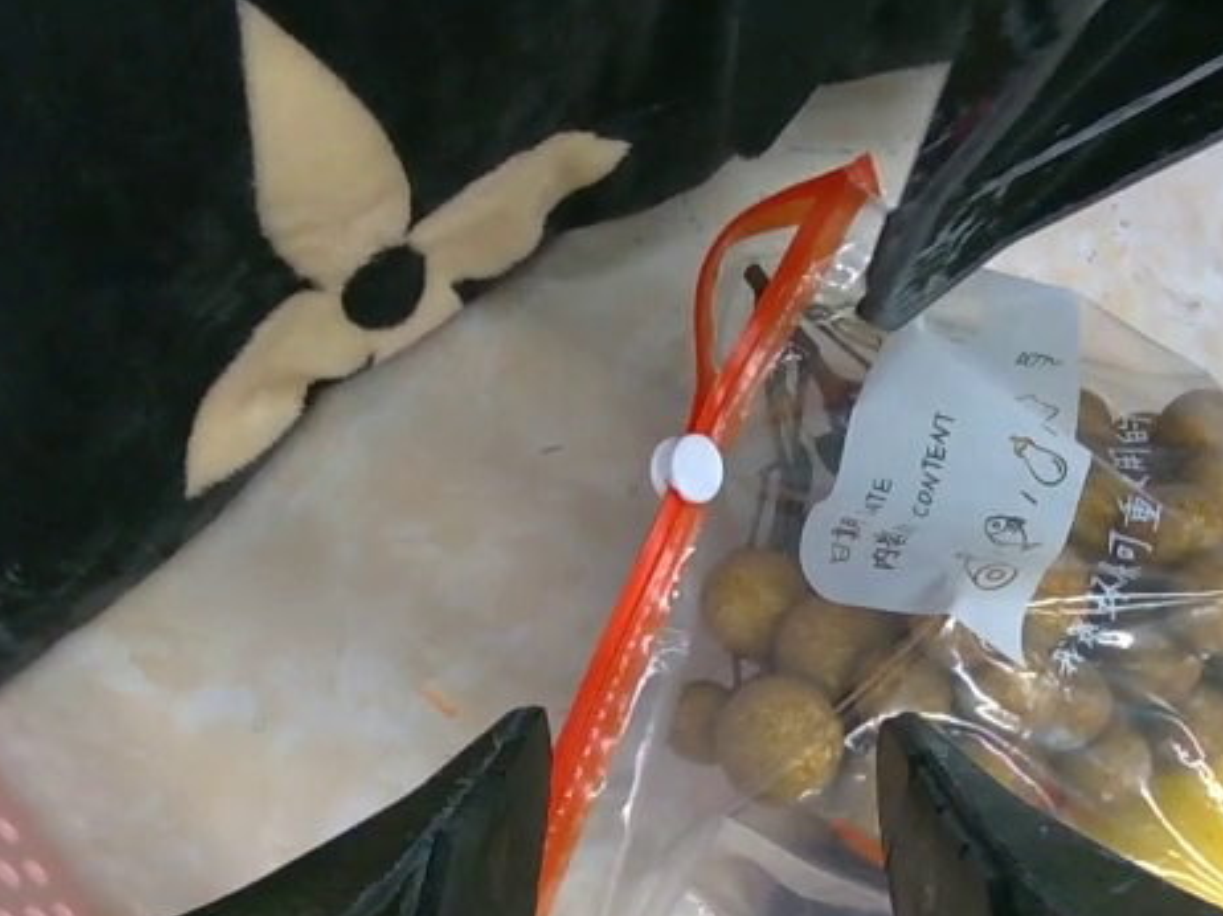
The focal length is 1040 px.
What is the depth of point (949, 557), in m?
0.208
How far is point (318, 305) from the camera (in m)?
0.297
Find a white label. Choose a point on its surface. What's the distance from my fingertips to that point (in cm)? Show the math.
Where the fingertips would meet: pixel (716, 741), depth ≈ 14.9 cm
White label: pixel (946, 514), depth ≈ 21.4 cm
Forward = object depth - fingertip depth = 21.4 - 14.9 = 6.5 cm
Right of the fingertips ≈ 4.8 cm
Down from the fingertips ≈ -3.8 cm
Distance = sqrt(forward^2 + right^2 + down^2) = sqrt(6.5^2 + 4.8^2 + (-3.8)^2) = 8.9 cm
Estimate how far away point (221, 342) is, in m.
0.277
